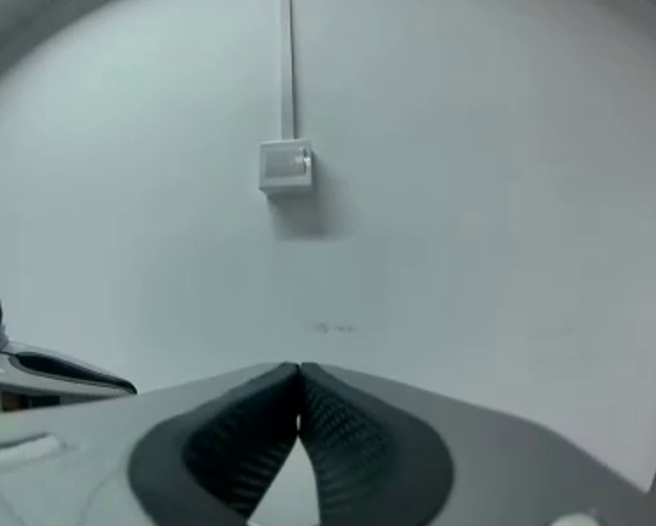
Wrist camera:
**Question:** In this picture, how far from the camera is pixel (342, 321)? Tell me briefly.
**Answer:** Looking through the camera, pixel (342, 321) is about 43.3 cm away.

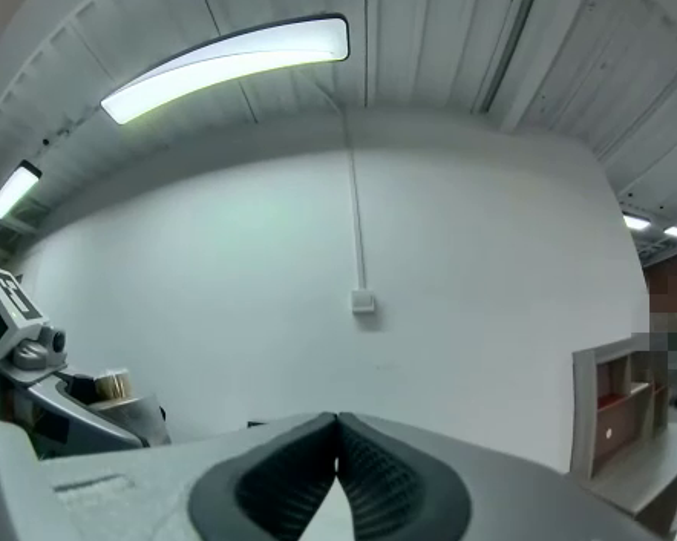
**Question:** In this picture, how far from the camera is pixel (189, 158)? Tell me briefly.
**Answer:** Looking through the camera, pixel (189, 158) is about 134.3 cm away.

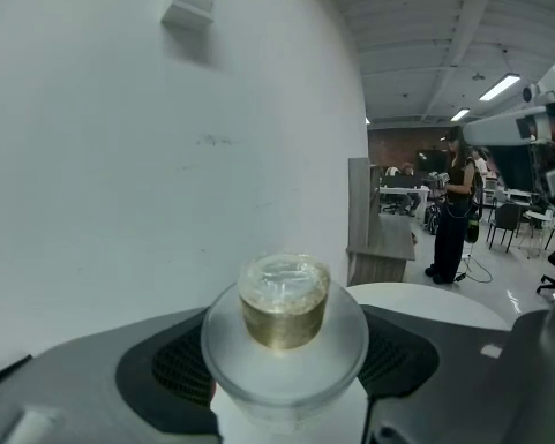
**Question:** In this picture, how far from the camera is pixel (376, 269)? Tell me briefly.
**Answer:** Looking through the camera, pixel (376, 269) is about 112.4 cm away.

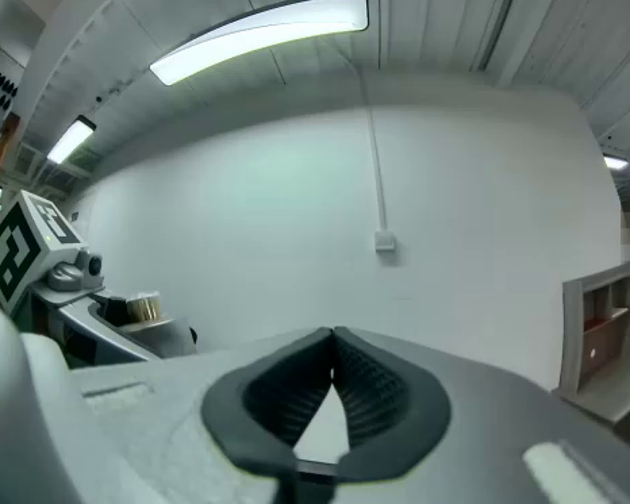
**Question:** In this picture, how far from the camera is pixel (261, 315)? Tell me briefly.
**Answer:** Looking through the camera, pixel (261, 315) is about 101.8 cm away.

